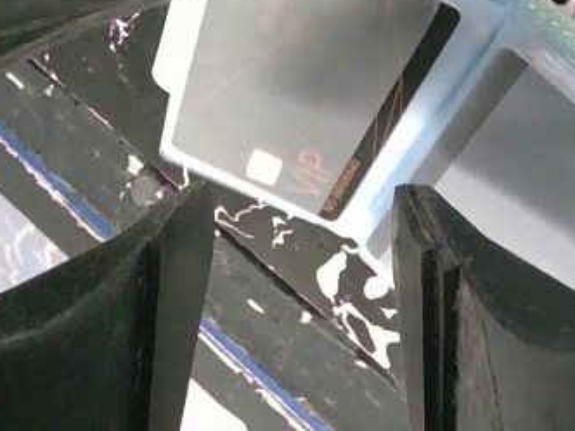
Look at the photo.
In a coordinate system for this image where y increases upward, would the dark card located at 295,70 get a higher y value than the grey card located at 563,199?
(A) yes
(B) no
A
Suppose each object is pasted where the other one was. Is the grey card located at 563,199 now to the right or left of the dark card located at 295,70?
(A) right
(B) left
B
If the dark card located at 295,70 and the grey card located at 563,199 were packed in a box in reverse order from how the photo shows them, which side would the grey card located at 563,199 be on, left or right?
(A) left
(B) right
A
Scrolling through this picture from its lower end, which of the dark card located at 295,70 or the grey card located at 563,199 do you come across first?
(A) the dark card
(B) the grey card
B
